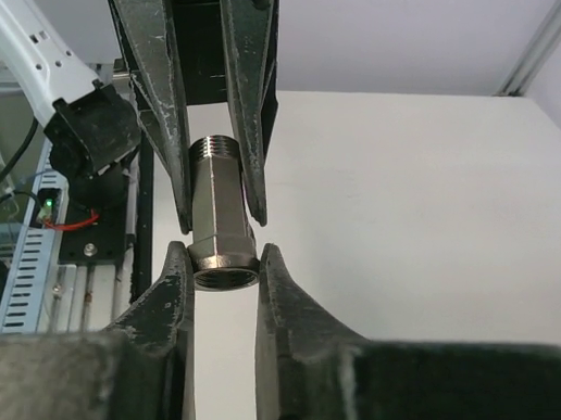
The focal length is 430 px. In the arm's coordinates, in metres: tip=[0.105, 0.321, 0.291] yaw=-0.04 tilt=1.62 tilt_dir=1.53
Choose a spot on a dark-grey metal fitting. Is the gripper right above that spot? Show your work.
Dark-grey metal fitting: pixel (224, 247)
Going straight down, the gripper lands at: (230, 252)
Error right in the image: about -0.003 m
Error up in the image: about -0.007 m
Image right, in the arm's axes = (cos(yaw), sin(yaw)) = (cos(-0.04), sin(-0.04)) = (0.999, -0.040)
Image up, in the arm's axes = (-sin(yaw), cos(yaw)) = (0.040, 0.999)
Move = error right * image right + error up * image up = -0.003 * (0.999, -0.040) + (-0.007) * (0.040, 0.999) = (-0.003, -0.007) m
Target = tip + move = (0.105, 0.321) + (-0.003, -0.007) = (0.102, 0.314) m
Distance to move = sqrt((-0.003)^2 + (-0.007)^2) = 0.008 m
Lined up (within 0.02 m)? 0.008 < 0.02, so yes
